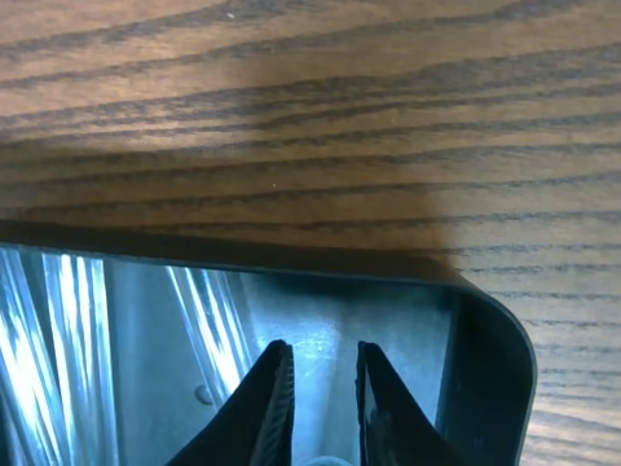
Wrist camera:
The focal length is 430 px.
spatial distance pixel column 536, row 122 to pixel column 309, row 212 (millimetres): 72
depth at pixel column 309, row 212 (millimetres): 132
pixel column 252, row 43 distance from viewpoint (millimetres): 125
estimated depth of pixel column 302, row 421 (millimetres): 149
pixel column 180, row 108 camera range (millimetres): 132
